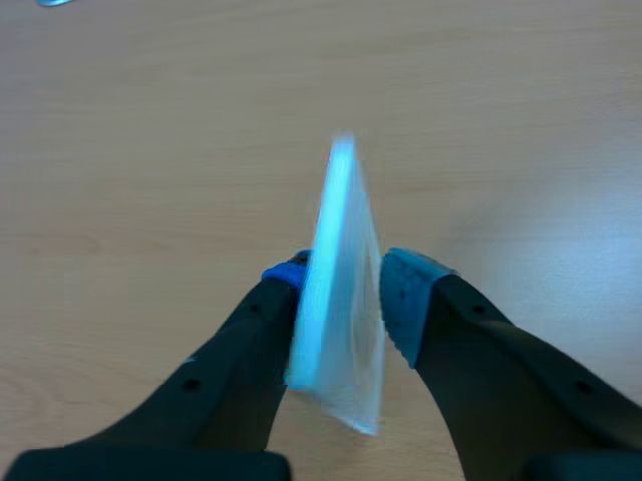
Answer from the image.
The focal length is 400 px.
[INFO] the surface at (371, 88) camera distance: 10.0 inches.
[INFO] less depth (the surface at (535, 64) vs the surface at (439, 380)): The surface at (439, 380).
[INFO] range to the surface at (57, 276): 9.2 inches.
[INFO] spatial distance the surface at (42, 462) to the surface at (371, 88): 9.8 inches.
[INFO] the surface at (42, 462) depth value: 2.2 inches.
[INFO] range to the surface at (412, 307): 4.9 inches.
